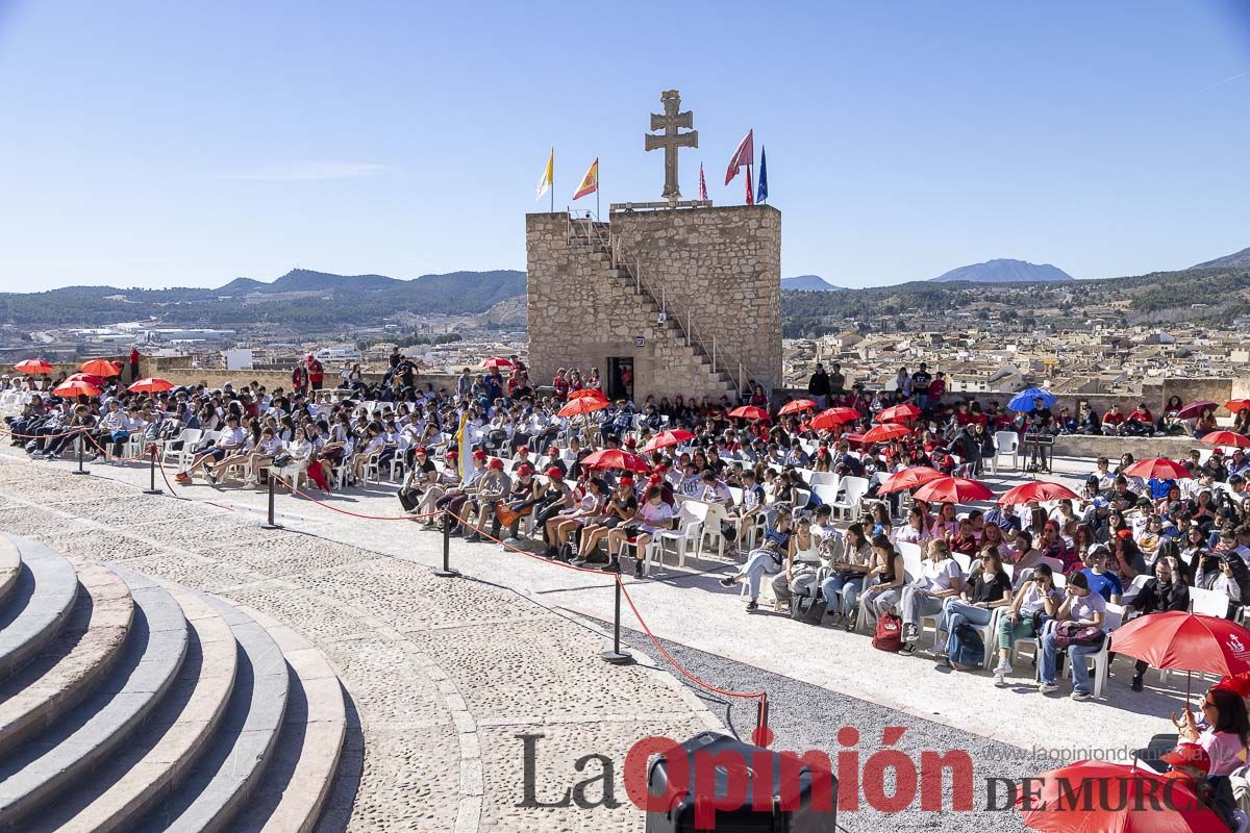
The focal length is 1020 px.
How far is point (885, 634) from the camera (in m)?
9.414
